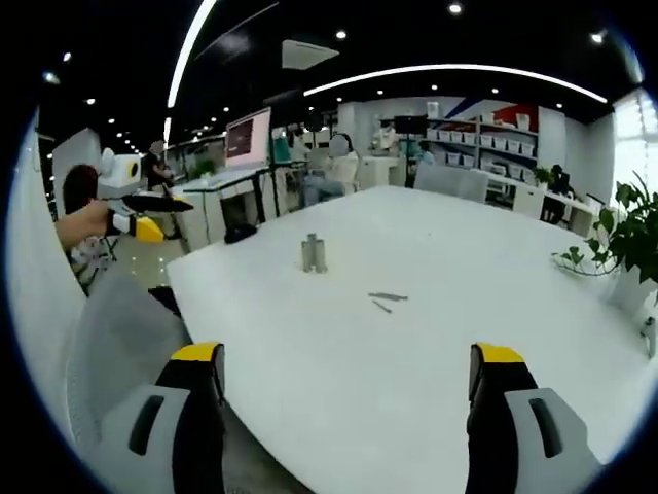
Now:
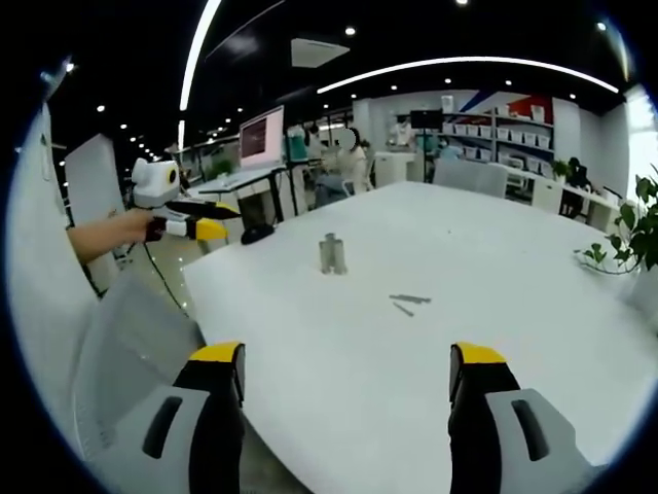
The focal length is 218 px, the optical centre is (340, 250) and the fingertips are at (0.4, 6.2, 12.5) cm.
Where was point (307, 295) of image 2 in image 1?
[289, 293]
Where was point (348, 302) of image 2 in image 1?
[328, 299]
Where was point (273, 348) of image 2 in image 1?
[256, 343]
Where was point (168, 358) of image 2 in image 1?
[153, 354]
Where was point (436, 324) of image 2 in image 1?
[415, 322]
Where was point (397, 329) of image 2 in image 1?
[376, 327]
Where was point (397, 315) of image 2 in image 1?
[376, 313]
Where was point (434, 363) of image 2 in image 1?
[416, 361]
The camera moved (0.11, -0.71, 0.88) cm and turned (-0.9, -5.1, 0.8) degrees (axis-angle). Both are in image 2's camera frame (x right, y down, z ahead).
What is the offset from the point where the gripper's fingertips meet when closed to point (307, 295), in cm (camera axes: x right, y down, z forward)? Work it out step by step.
In image 1: (289, 293)
Lens distortion: small
Without the rotation = (289, 293) rotated by (0.9, 5.1, -0.8) degrees = (310, 289)
Shift in y = 289 - 295 = -6 px, too small to triangulate
Depth ≈ 36.4 cm
Right of the camera ≈ -5.5 cm
Down from the camera ≈ 7.8 cm
Offset = (right, down, depth) - fingertips = (-5.5, 7.8, 36.4) - (0.4, 6.2, 12.5) = (-5.9, 1.6, 23.9) cm
If I closed now, would that point be between the fingertips? no
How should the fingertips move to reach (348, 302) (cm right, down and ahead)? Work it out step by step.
In image 1: (328, 299)
Lens distortion: small
Without the rotation = (328, 299) rotated by (0.9, 5.1, -0.8) degrees = (348, 295)
Shift in y = 295 - 302 = -7 px, too small to triangulate
Depth ≈ 34.3 cm
Right of the camera = (x - centre x) × depth / focal length = (348 - 340) × 34.3 / 218 = 1.3 cm
Down from the camera = (y - centre y) × depth / focal length = (302 - 250) × 34.3 / 218 = 8.2 cm
Offset = (right, down, depth) - fingertips = (1.3, 8.2, 34.3) - (0.4, 6.2, 12.5) = (0.9, 2.0, 21.8) cm
If I closed now, would that point be between the fingertips? no
